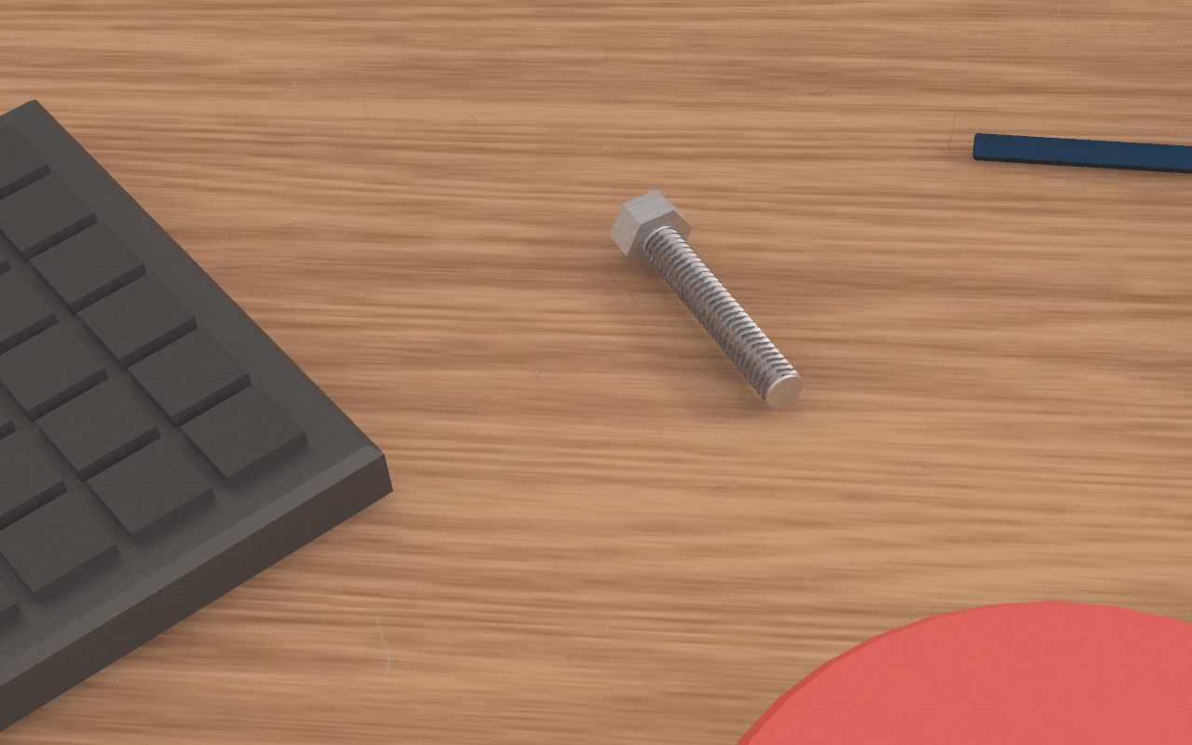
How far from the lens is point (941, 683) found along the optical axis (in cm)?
29.2

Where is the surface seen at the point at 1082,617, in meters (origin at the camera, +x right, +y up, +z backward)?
(0.056, -0.028, -0.297)

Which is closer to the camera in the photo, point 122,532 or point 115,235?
point 122,532

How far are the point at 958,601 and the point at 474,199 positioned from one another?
0.451ft

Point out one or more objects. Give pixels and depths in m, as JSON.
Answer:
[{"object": "bolt", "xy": [703, 293], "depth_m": 0.471}]

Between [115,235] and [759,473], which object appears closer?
[759,473]

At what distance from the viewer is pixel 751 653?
42.5cm

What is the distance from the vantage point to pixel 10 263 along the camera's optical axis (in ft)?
1.60

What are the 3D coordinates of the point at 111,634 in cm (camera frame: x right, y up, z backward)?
(-8.1, -4.4, -43.0)

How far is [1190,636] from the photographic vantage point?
0.963ft

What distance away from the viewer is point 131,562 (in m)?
0.43

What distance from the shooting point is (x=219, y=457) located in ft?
1.46

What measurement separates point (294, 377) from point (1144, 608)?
6.06 inches

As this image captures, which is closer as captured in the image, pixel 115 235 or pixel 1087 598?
pixel 1087 598

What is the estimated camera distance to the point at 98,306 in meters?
0.47

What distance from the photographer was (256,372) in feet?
1.51

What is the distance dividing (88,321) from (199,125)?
7.6 centimetres

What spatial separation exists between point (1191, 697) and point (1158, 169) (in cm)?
22.3
